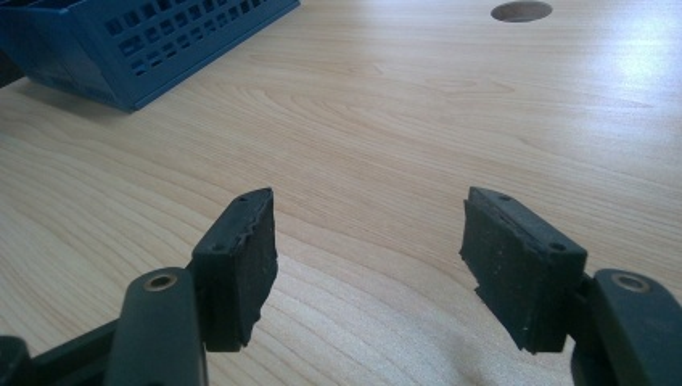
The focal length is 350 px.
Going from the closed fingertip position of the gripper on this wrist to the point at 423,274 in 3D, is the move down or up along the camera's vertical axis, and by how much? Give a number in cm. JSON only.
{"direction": "down", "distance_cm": 2.9}

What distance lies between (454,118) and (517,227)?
0.159 meters

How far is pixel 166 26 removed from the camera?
0.324m

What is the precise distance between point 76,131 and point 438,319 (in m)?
0.348

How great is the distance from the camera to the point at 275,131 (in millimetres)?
253

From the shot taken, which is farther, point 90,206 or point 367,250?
point 90,206

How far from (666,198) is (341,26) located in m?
0.317

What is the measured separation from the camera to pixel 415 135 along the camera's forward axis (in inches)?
8.62

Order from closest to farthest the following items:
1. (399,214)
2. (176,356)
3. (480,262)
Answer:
(176,356)
(480,262)
(399,214)

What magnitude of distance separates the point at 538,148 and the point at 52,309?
0.879ft

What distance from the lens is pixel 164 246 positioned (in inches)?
7.56

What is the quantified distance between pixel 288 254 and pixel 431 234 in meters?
0.070

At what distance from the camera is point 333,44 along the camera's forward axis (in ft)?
1.124

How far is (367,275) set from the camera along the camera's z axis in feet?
0.512

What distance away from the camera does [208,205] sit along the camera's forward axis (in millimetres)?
210

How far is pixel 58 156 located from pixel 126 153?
0.071 metres

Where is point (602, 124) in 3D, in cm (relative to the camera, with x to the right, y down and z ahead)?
(14.7, -3.8, 19.4)

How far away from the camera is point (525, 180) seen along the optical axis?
0.177 metres

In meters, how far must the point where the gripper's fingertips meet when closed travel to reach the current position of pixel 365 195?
0.079

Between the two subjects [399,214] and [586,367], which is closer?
[586,367]

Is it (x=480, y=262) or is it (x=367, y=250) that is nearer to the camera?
(x=480, y=262)

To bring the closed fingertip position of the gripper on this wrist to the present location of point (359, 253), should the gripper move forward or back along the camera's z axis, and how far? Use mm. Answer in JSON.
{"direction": "forward", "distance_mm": 53}

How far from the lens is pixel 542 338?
7.3 cm

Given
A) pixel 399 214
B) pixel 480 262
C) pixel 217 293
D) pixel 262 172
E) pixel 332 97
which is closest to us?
pixel 217 293

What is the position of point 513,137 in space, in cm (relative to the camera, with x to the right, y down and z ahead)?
(10.0, -3.2, 20.1)

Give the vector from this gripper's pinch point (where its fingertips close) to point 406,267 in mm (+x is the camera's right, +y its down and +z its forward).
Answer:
(20, 27, 43)

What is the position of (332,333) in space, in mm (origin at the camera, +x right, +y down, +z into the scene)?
(-3, 57, 141)
